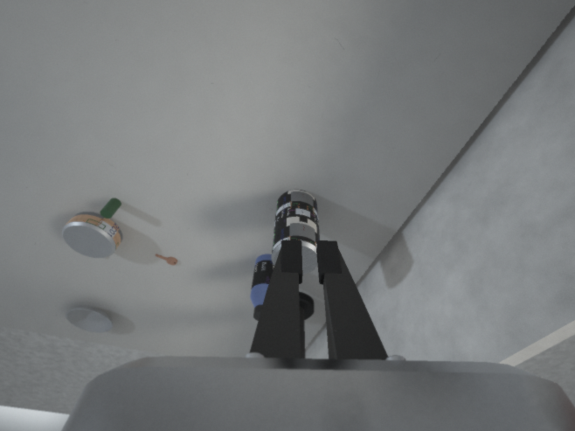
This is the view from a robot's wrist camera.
[request] Let me know the depth of the can near (297, 225). [centimeters] No need to be exact.
[reply] 38
[request] How far back from the lens is the cap near (110, 208), in centimeters? No need to be exact.
[reply] 46
[request] camera to pixel (555, 288) distance pls
[centimeters] No need to be exact.
[reply] 26
[request] Estimate the camera's range to the bottle near (260, 282). [centimeters] No need to be exact.
[reply] 50
[request] Which sits in front relative to the camera, the key near (169, 260) or pixel (565, 45)?
[reply] pixel (565, 45)
[request] Estimate the distance that separates pixel (367, 283) and the bottle near (260, 282). [centimeters] No need to be exact.
[reply] 22
[request] Now find how far the cap near (110, 208) is from the can near (297, 225). [centimeters] No need to be exact.
[reply] 30
[request] the depth at pixel (170, 247), in centimeters? No need to be exact.
[reply] 55
